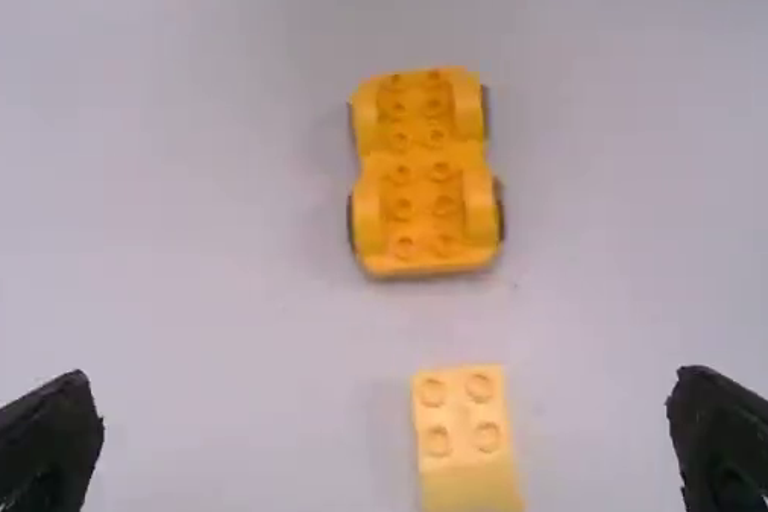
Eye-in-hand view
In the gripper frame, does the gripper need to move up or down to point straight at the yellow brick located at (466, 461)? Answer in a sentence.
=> Move the gripper down.
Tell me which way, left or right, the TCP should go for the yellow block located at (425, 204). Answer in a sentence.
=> I'm going with right.
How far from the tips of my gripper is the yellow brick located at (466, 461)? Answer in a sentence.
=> Distance is 11.4 cm.
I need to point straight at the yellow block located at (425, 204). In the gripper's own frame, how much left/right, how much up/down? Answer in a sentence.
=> Shift 1.6 cm right and 3.7 cm down.
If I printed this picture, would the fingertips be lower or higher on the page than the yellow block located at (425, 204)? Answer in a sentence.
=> In the picture, the fingertips appear lower than the yellow block located at (425, 204).
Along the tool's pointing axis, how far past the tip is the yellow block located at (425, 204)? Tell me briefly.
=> 13.8 cm along the approach axis.
